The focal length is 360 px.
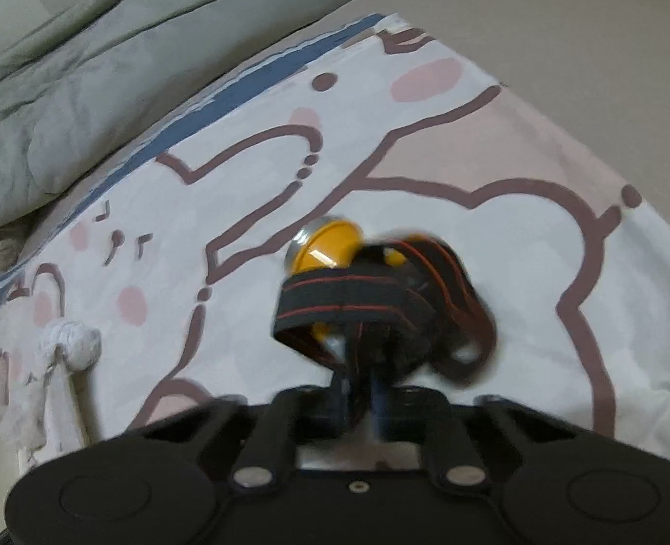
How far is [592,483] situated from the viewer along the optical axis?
4.3cm

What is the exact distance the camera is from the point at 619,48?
235 millimetres

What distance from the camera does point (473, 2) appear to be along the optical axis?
0.336 meters

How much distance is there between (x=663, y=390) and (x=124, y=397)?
13.92 inches

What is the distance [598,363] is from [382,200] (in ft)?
0.537

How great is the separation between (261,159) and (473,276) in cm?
19.7

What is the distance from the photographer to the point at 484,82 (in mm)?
230

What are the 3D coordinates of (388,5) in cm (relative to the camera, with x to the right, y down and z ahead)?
(6.3, -35.4, 38.3)

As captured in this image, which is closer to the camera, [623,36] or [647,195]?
[647,195]

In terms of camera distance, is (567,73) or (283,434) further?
(567,73)

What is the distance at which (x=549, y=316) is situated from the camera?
0.162m

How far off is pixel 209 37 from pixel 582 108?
0.454 meters

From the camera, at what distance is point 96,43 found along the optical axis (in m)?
0.409

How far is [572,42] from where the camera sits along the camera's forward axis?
0.842 ft

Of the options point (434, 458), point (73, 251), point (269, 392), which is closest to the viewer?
point (434, 458)

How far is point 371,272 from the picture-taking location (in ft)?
0.409

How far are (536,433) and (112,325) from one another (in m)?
0.322

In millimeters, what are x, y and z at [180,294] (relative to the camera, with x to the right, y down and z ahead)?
(-119, 16, 261)

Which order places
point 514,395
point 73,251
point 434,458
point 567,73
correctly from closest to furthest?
point 434,458 → point 514,395 → point 567,73 → point 73,251

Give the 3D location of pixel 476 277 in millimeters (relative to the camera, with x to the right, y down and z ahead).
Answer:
(77, 2, 188)

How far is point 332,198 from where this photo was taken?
0.251 m

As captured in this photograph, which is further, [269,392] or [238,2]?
[238,2]

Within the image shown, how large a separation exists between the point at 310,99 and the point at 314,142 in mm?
55
